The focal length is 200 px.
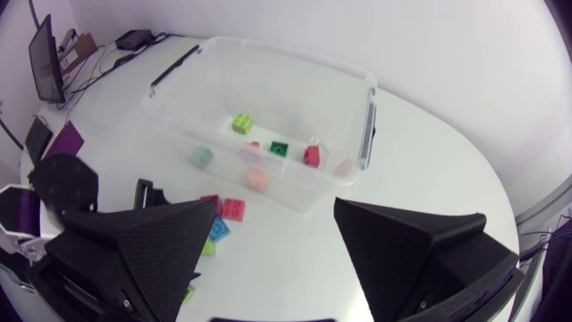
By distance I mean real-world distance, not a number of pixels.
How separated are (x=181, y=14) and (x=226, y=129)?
1.941 ft

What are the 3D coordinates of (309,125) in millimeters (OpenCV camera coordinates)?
(57, -45, 363)

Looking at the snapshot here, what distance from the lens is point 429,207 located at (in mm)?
318

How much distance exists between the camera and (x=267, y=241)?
0.297m

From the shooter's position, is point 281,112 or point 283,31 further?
point 283,31

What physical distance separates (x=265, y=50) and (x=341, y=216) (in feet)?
0.895

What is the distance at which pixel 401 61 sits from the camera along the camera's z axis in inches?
16.63

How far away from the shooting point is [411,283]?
0.040 meters

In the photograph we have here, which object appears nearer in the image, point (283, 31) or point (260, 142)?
point (260, 142)

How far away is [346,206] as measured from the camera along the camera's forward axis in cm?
9.0

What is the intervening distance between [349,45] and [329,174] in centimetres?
45.1

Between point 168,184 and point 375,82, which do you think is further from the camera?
point 168,184

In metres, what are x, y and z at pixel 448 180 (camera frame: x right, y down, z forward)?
(0.398, 0.069, 0.348)

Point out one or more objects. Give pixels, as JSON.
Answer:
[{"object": "clear container", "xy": [278, 58]}]

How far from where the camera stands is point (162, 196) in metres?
0.221

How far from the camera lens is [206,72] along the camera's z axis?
1.047 feet

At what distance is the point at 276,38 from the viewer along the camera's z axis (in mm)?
554

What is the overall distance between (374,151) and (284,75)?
9.43 inches
